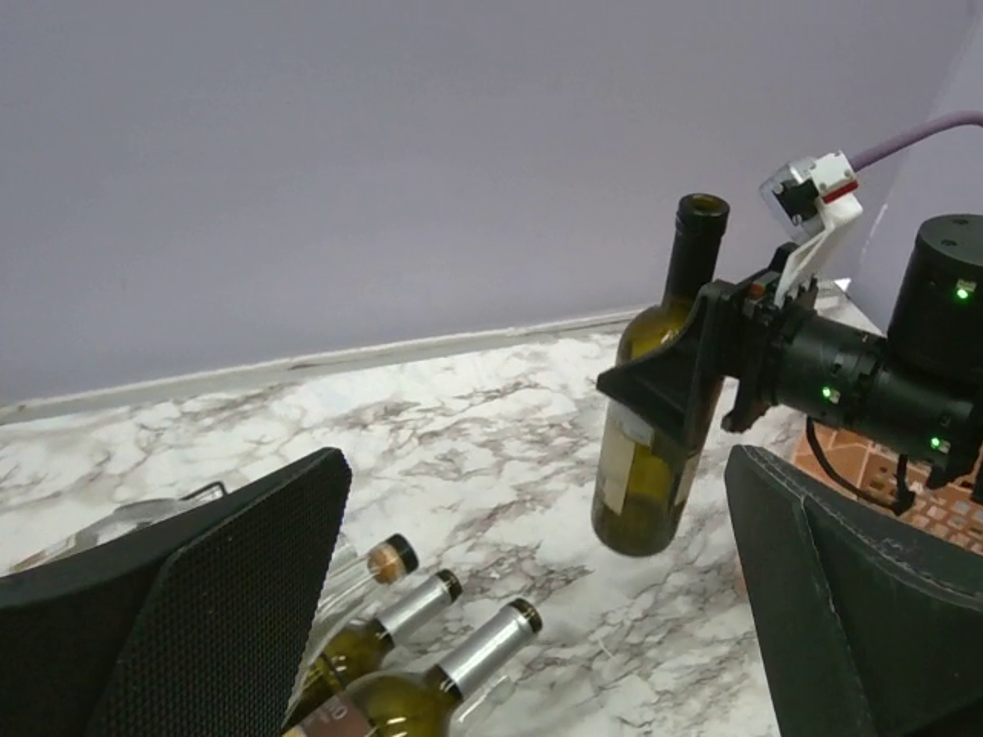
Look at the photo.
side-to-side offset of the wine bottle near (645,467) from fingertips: It's 6.3 cm to the right.
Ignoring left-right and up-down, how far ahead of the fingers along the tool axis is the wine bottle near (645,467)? Approximately 16.9 cm.
